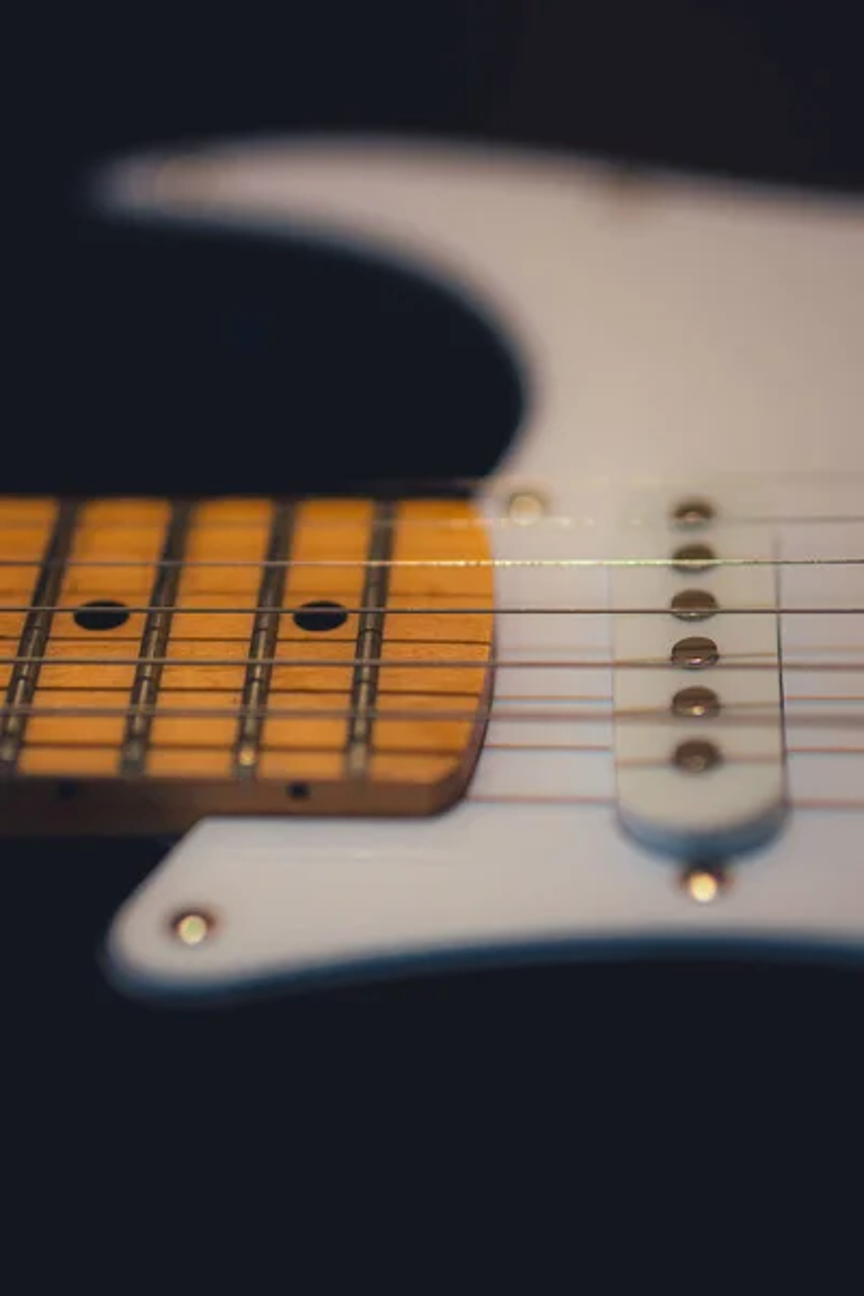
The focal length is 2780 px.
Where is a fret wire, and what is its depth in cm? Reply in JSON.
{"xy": [370, 642], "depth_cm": 30.3}
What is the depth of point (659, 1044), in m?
0.285
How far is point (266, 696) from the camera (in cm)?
29.9
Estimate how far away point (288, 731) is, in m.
0.296
